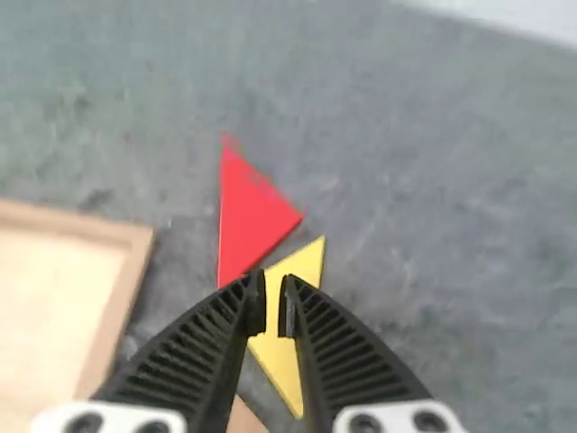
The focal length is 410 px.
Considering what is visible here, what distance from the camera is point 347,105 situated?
30.8 cm

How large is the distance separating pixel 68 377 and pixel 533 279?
0.256 meters

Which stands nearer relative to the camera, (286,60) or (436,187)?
(436,187)

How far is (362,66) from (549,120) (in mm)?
159

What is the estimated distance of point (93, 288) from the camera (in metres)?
0.203

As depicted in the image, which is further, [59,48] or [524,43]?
[524,43]

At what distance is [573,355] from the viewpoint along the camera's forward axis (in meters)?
0.225

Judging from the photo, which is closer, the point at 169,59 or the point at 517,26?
the point at 169,59

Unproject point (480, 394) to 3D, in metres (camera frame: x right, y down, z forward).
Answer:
(0.099, 0.092, 0.206)

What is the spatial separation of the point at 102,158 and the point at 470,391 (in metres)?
0.241

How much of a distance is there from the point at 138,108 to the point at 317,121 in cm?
12.3

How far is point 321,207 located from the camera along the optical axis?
0.253 meters

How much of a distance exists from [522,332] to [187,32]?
12.27 inches

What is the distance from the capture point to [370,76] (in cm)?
33.2

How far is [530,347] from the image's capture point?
0.224 meters

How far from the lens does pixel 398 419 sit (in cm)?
7.2

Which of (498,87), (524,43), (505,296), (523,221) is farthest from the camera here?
(524,43)

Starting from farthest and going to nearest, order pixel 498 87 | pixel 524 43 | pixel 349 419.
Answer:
pixel 524 43
pixel 498 87
pixel 349 419

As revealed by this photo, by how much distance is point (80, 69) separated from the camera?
286 millimetres

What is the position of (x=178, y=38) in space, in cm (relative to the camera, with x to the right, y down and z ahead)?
(-8.2, -13.5, 32.1)

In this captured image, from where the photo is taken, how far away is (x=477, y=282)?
0.789 feet

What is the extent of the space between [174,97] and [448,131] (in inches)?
7.98

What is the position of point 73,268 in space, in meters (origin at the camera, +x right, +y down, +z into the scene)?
(-0.106, 0.029, 0.207)
